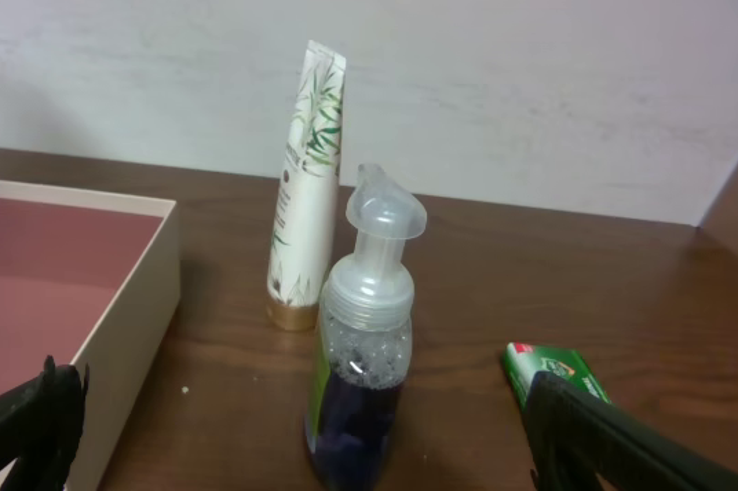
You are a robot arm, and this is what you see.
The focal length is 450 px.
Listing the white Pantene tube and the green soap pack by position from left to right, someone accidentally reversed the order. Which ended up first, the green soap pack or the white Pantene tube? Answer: The green soap pack.
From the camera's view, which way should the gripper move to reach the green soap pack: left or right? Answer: Right.
